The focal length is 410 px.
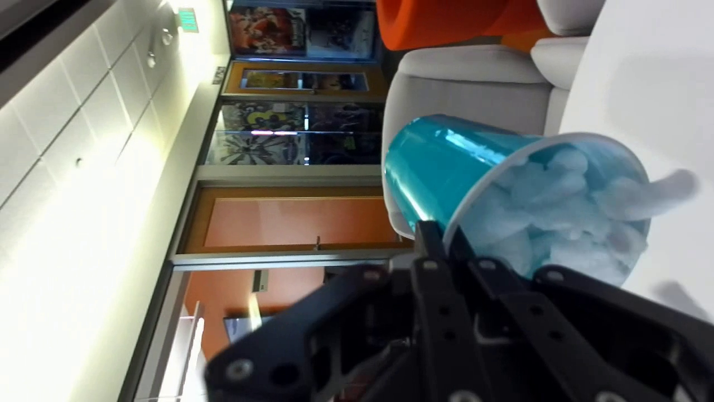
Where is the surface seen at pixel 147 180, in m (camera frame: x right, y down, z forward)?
(-1.722, -0.171, 3.319)

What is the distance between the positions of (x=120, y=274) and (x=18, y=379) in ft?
3.078

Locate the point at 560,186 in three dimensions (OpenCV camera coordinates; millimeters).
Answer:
(90, -7, 185)

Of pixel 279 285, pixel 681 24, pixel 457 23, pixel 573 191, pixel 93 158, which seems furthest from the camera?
pixel 279 285

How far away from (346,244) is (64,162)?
6.141ft

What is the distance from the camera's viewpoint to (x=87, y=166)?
2577 millimetres

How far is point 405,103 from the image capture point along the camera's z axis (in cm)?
104.8

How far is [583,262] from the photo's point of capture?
189 mm

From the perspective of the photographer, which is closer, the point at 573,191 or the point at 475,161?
the point at 475,161

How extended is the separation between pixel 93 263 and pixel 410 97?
2506 millimetres

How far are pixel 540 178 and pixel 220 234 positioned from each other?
10.982ft

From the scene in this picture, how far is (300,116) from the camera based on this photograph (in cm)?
410.6

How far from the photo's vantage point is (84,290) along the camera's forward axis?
2.527 metres

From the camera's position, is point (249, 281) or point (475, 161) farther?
point (249, 281)

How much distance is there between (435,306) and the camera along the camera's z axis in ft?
0.326

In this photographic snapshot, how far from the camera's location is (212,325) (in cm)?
320.1

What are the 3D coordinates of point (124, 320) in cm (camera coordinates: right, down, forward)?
(-154.7, 78.1, 269.2)

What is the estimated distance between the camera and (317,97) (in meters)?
4.198

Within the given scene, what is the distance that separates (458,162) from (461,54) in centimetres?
87.9

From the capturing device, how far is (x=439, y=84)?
1003mm

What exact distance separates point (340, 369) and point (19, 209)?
2576 mm

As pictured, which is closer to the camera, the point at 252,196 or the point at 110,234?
the point at 110,234

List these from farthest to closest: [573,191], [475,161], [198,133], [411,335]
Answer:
[198,133], [573,191], [475,161], [411,335]
